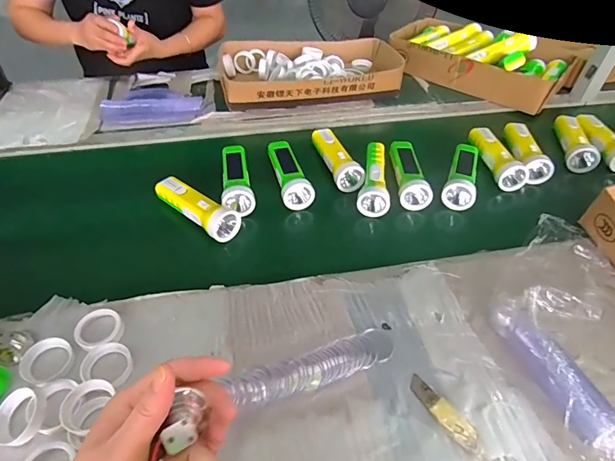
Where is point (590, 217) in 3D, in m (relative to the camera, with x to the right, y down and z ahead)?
(0.413, -0.018, 0.577)

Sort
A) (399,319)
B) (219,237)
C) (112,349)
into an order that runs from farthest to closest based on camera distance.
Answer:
(219,237), (399,319), (112,349)

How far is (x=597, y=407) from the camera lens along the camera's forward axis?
1.310ft

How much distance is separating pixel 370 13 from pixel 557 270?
0.796 meters

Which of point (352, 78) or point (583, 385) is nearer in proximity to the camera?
point (583, 385)

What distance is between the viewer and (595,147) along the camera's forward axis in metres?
0.661

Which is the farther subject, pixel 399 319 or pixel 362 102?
pixel 362 102

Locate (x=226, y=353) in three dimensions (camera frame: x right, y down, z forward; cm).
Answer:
(-9.7, 14.6, 46.9)

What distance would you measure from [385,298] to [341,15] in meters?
0.833

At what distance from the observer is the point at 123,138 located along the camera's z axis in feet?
2.500

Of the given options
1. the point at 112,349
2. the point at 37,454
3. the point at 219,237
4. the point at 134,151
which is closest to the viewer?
the point at 37,454

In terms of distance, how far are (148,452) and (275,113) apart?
26.75 inches

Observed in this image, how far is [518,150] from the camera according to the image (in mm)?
702

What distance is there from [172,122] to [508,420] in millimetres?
736

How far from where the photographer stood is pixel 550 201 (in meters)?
0.754

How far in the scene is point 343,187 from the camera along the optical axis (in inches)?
26.22

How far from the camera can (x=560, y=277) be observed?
1.787 ft

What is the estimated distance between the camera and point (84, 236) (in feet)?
2.830

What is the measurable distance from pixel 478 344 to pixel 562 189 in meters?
0.424

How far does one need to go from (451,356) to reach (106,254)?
0.757 metres

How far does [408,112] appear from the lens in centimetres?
82.7

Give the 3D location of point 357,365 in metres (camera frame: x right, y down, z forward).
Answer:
(0.059, 0.158, 0.464)

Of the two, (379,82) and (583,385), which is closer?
(583,385)
